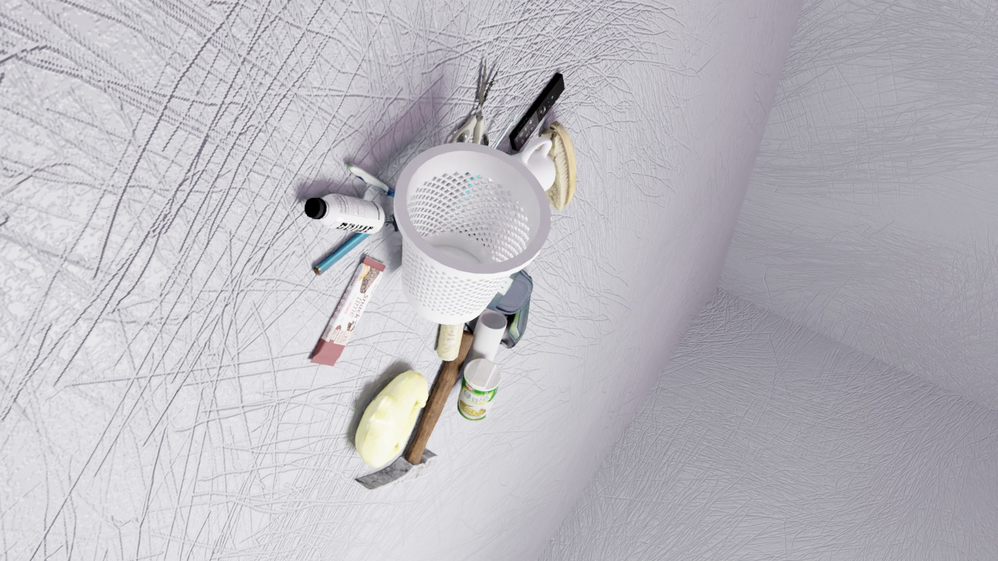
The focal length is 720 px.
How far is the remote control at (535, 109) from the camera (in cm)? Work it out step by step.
Opposite edges: (563, 77), (510, 148)
Physical size parallel to the image plane ≈ 14.5 cm
Size in pixels = √((563 − 510)² + (148 − 77)²) = 89 px
Depth = focal length × physical size / size in pixels = 720 × 14.5 / 89 = 117.3 cm
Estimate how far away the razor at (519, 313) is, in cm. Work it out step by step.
Opposite edges: (520, 271), (508, 348)
Physical size parallel to the image plane ≈ 15.4 cm
Size in pixels = √((520 − 508)² + (348 − 271)²) = 78 px
Depth = focal length × physical size / size in pixels = 720 × 15.4 / 78 = 142.2 cm
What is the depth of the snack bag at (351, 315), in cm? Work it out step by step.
Opposite edges: (375, 259), (321, 364)
Physical size parallel to the image plane ≈ 16.0 cm
Size in pixels = √((375 − 321)² + (364 − 259)²) = 118 px
Depth = focal length × physical size / size in pixels = 720 × 16.0 / 118 = 97.6 cm
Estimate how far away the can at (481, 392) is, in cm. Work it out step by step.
Opposite edges: (485, 358), (471, 420)
Physical size parallel to the image plane ≈ 11.7 cm
Size in pixels = √((485 − 471)² + (420 − 358)²) = 64 px
Depth = focal length × physical size / size in pixels = 720 × 11.7 / 64 = 131.6 cm
